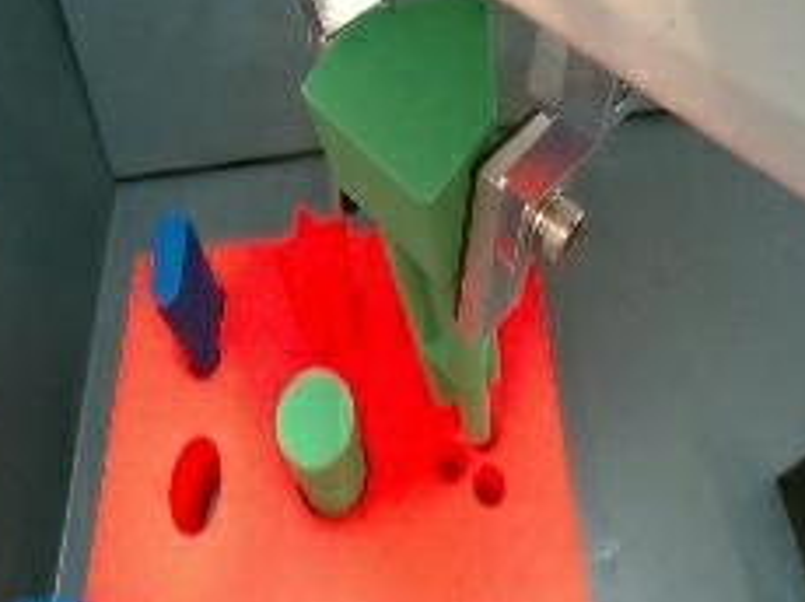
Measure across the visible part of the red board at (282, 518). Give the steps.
Actual size ≈ 22.9 cm
Edges: (99, 518), (575, 518)
Size in pixels = 575 - 99 = 476 px
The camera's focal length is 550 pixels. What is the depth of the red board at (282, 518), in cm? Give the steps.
Depth = focal length · actual size / size in pixels = 550 · 22.9 / 476 = 26.5 cm
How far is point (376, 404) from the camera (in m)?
0.281
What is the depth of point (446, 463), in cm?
27.5
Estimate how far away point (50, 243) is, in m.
0.344
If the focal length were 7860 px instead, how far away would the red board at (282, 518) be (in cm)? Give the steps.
Depth = focal length · actual size / size in pixels = 7860 · 22.9 / 476 = 378.1 cm
